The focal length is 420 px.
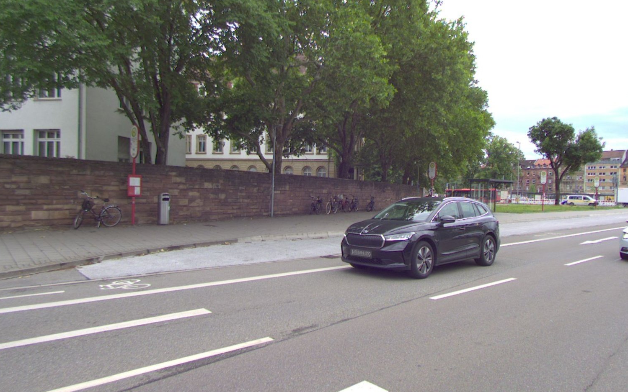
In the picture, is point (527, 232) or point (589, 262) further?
point (527, 232)

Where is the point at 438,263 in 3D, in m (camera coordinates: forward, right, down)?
(8.67, 2.59, 1.36)

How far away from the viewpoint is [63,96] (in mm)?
21494

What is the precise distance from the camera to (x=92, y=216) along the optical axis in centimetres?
1423

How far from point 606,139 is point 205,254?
5731cm

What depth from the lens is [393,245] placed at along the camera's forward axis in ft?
26.5

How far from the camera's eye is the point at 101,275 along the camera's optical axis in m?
8.02

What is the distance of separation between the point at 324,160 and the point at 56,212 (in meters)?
49.6

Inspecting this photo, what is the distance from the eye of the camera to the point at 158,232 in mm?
13537

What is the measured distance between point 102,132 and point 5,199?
11205 millimetres

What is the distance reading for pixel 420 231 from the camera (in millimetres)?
8235

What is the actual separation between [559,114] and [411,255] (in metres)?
53.8

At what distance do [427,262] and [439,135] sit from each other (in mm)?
21784

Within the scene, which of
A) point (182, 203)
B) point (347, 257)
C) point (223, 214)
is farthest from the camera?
point (223, 214)

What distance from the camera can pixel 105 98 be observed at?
74.8 ft

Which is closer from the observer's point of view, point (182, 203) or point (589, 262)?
point (589, 262)

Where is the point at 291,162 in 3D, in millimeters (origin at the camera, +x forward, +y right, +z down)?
(62628, -3447, -4900)

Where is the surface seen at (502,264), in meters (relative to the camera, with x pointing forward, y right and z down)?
(10.10, 4.53, 1.60)

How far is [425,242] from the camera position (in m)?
8.24

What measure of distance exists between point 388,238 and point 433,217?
1353 millimetres

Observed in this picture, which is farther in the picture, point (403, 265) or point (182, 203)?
point (182, 203)

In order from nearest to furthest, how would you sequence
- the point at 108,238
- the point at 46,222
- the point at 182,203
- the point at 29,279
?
the point at 29,279, the point at 108,238, the point at 46,222, the point at 182,203

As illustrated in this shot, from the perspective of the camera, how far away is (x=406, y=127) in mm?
25181
